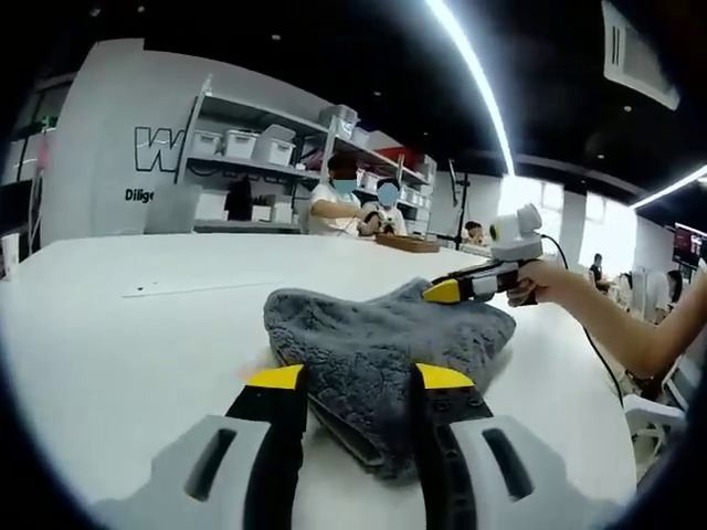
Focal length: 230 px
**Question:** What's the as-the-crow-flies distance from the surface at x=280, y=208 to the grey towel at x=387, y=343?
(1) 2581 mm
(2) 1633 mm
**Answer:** 1

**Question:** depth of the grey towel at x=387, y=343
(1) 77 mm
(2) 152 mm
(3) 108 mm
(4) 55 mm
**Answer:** 2

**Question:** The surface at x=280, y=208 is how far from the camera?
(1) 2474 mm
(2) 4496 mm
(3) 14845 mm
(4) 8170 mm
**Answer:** 1

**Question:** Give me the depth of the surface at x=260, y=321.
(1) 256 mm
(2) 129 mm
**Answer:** 1

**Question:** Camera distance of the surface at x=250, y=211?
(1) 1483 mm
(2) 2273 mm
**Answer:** 2

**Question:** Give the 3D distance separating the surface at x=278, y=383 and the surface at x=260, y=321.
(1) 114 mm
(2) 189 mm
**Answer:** 2

